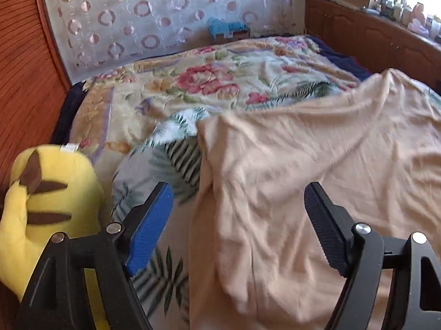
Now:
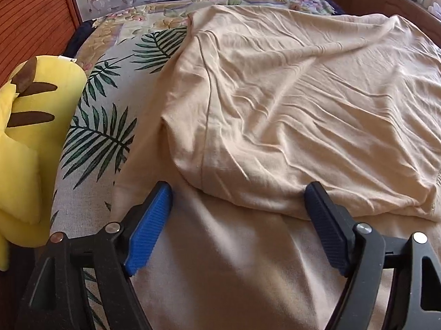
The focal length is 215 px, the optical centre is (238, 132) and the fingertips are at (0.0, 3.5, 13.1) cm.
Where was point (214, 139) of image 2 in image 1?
[263, 289]
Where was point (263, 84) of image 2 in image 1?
[287, 221]
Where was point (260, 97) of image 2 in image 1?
[287, 236]
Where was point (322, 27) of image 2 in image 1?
[328, 122]
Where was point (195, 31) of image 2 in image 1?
[216, 165]
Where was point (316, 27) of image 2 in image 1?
[322, 123]
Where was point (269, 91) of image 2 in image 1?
[294, 228]
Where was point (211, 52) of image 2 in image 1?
[240, 201]
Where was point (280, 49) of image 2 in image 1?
[296, 175]
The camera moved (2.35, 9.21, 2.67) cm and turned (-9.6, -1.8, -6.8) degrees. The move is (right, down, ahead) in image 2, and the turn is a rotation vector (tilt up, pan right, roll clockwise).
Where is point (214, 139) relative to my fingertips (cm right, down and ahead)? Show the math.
Match in image 1: (263, 289)
Lens distortion: too large to triangulate
Depth by eye ~ 12.1 cm
Right of the camera = (x - centre x) * depth / focal length = (214 - 238) * 12.1 / 215 = -1.4 cm
Down from the camera = (y - centre y) * depth / focal length = (139 - 132) * 12.1 / 215 = 0.4 cm
From the fingertips = (right, down, depth) - fingertips = (-1.4, 0.4, 12.1) - (0.0, 3.5, 13.1) = (-1.4, -3.1, -1.0) cm
Would the fingertips close on that exact spot? no
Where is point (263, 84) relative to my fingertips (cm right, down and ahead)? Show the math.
Match in image 1: (287, 221)
Lens distortion: too large to triangulate
Depth by eye ~ 16.1 cm
Right of the camera = (x - centre x) * depth / focal length = (263 - 238) * 16.1 / 215 = 1.9 cm
Down from the camera = (y - centre y) * depth / focal length = (84 - 132) * 16.1 / 215 = -3.6 cm
From the fingertips = (right, down, depth) - fingertips = (1.9, -3.6, 16.1) - (0.0, 3.5, 13.1) = (1.9, -7.1, 3.0) cm
Would the fingertips close on that exact spot? no
